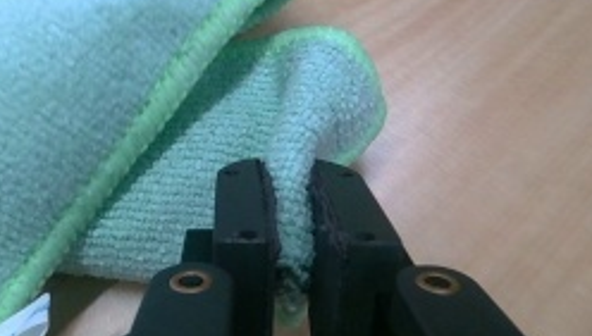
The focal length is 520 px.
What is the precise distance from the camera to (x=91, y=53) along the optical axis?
107 mm

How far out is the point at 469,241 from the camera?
12.9 cm

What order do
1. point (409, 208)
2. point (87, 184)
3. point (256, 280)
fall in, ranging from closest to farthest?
point (256, 280)
point (87, 184)
point (409, 208)

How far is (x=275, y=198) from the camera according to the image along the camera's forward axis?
9.5 centimetres

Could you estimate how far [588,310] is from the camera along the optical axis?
12.3 cm

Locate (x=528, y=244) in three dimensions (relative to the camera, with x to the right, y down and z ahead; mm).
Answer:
(56, 19, 130)

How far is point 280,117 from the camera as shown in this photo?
108 millimetres

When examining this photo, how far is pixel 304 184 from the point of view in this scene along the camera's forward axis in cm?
9.9

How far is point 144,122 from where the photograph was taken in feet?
0.336

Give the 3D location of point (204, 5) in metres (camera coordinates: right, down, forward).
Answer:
(-0.018, -0.032, 0.104)

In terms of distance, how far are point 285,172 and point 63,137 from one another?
43mm

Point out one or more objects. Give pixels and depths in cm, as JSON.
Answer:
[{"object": "green cloth", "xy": [103, 106], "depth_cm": 10.0}]

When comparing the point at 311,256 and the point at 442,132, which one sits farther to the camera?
the point at 442,132

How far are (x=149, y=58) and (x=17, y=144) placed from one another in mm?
30

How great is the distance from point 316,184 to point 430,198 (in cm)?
4.8

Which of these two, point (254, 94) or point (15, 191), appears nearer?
point (15, 191)

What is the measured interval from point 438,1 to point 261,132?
0.280 ft

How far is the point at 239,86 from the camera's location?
12.0 cm
